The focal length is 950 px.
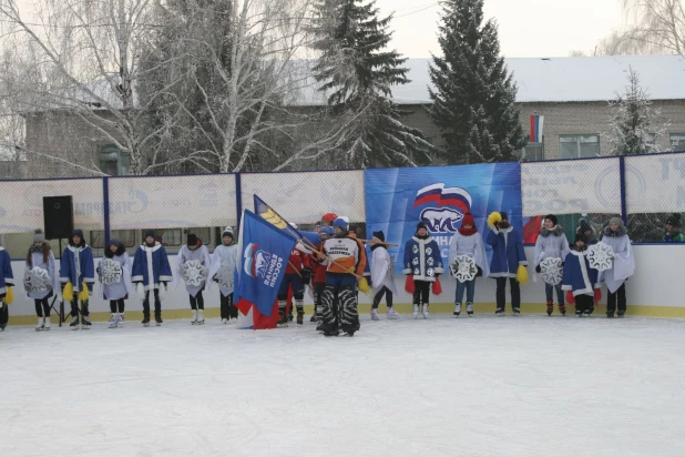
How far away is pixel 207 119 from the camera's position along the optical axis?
28938 mm

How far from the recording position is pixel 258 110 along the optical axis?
96.6ft

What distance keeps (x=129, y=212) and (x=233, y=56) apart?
1202 cm

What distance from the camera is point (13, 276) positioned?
16141mm

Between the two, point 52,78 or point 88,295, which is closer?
point 88,295

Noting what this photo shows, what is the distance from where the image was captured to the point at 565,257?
48.3ft

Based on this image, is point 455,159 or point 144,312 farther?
point 455,159

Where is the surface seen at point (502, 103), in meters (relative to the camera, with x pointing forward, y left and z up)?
(36.41, -6.14, 4.78)

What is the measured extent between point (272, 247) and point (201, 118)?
15.6 m

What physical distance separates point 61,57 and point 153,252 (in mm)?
11980

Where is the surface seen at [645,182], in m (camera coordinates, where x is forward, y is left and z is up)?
(14.77, -4.71, 0.71)

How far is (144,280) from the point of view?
50.0 ft

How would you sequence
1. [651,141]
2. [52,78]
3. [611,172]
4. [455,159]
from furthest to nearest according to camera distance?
1. [455,159]
2. [651,141]
3. [52,78]
4. [611,172]

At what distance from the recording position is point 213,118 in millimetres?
27594

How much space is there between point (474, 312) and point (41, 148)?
1551cm

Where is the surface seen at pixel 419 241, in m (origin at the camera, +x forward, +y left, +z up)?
(15.35, -1.24, -0.21)

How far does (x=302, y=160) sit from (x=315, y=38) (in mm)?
3964

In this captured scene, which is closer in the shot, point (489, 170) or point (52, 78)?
point (489, 170)

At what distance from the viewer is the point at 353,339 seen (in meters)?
12.1

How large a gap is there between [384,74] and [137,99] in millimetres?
10435

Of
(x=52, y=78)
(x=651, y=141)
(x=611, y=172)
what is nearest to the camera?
(x=611, y=172)

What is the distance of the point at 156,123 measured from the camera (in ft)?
93.0

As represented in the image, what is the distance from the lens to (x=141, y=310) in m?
16.5
